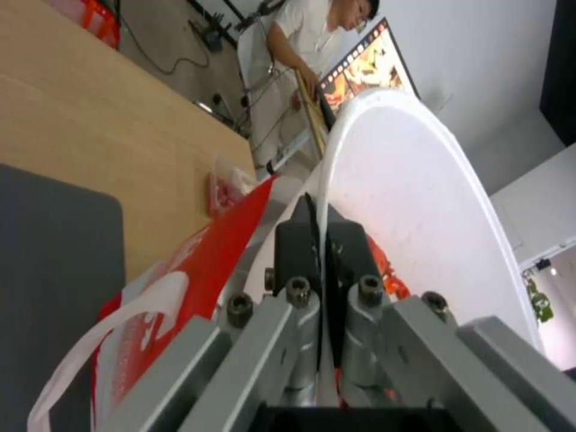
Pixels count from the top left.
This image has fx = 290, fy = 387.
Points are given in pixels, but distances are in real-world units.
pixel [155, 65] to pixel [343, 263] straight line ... 2.4 m
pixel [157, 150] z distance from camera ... 0.6 m
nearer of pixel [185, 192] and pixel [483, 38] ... Pixel [185, 192]
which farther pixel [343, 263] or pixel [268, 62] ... Pixel [268, 62]
